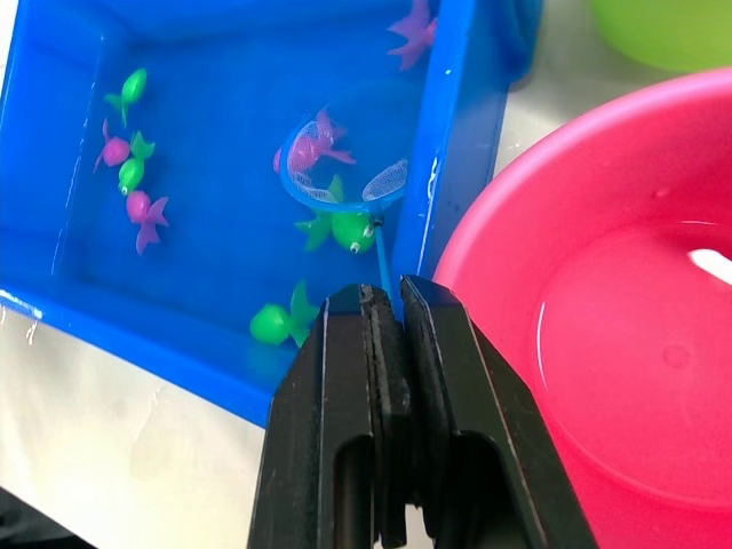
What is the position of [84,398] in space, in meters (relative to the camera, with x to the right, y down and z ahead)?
(-0.187, 0.085, 0.292)

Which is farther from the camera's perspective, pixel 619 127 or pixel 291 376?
pixel 619 127

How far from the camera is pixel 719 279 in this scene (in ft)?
0.457

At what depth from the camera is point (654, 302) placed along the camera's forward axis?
142mm

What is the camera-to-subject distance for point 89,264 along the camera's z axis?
0.903 feet

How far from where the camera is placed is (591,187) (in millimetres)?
121

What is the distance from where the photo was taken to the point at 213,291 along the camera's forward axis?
0.232 m

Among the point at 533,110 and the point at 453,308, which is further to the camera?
the point at 533,110

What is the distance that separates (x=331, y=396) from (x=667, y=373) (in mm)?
127

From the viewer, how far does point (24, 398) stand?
0.336 meters

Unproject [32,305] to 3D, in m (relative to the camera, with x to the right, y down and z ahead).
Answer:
(-0.164, 0.017, 0.217)

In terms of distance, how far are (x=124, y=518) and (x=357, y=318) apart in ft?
0.895

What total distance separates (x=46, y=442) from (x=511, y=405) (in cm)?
36.5

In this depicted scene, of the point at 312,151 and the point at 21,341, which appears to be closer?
the point at 312,151

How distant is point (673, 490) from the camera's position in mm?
136

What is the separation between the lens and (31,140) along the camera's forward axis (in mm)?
260
